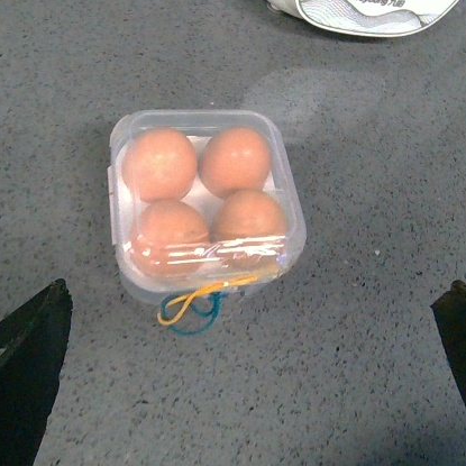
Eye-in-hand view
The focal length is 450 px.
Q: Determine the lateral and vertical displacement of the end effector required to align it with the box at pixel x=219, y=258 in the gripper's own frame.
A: left: 0.5 cm and down: 6.6 cm
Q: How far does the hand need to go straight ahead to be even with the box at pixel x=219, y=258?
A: around 10.2 cm
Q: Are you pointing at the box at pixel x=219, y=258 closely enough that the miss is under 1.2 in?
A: nope
